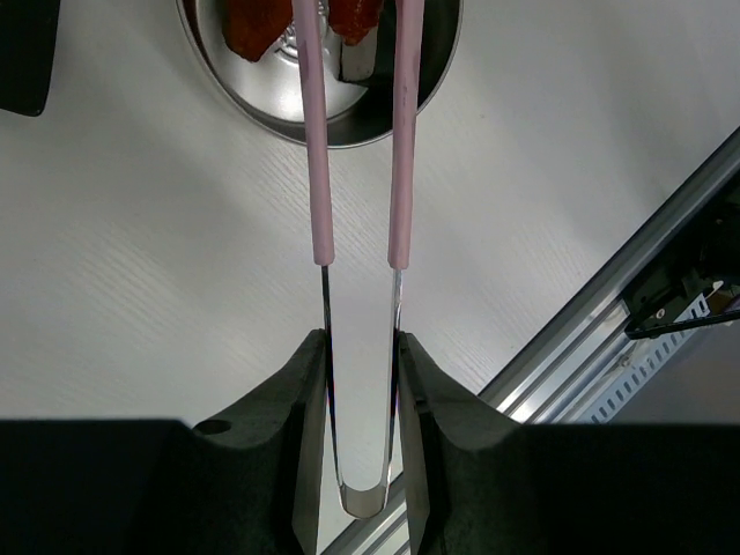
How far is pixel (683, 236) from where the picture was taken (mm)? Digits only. 383
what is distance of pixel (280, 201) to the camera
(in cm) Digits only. 25.3
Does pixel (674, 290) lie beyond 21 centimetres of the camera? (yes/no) yes
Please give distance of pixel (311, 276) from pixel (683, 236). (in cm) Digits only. 32.5
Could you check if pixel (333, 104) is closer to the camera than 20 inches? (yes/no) yes
